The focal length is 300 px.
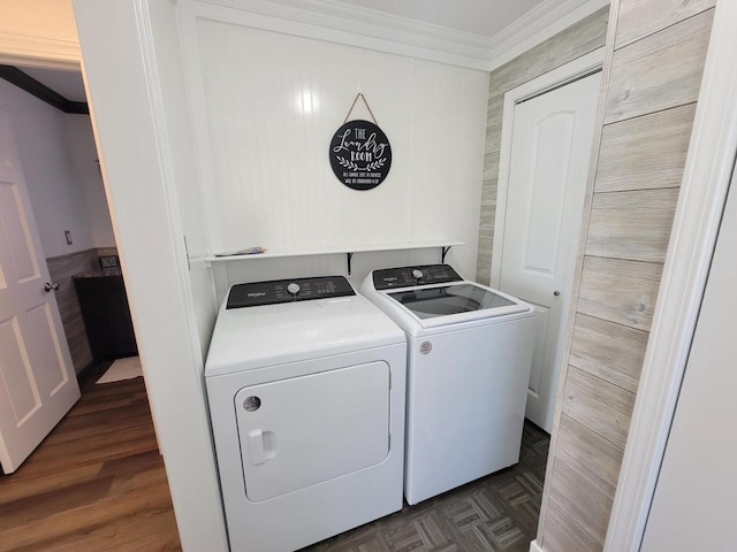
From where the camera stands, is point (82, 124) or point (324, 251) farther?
point (82, 124)

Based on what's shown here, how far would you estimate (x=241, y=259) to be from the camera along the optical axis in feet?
5.57

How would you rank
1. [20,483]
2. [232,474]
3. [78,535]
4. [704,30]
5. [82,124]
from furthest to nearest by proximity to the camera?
[82,124]
[20,483]
[78,535]
[232,474]
[704,30]

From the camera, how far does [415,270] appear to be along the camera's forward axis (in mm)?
1964

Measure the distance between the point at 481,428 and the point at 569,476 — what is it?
463 mm

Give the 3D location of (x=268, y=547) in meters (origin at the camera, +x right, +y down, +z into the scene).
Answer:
(-0.41, 1.13, 1.23)

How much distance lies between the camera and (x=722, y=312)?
0.68 m

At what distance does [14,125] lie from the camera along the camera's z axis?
2.15 m

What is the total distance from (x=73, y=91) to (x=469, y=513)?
14.1 feet

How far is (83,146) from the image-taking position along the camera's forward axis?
114 inches

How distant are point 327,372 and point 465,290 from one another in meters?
1.07

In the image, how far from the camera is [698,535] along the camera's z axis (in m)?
0.76

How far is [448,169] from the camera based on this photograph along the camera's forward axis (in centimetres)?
210

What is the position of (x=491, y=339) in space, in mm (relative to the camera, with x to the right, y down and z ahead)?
(580, 302, 1404)

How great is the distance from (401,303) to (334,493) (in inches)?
36.0

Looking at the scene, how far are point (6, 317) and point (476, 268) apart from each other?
299 cm

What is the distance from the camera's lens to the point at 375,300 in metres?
1.70

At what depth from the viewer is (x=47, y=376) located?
6.49 ft

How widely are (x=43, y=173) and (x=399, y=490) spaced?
3.56 meters

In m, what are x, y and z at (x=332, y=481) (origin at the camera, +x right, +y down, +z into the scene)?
(-0.15, 0.88, 1.27)

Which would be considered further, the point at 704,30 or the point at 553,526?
the point at 553,526

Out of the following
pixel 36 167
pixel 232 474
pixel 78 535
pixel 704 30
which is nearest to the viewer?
pixel 704 30

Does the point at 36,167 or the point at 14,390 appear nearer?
the point at 14,390
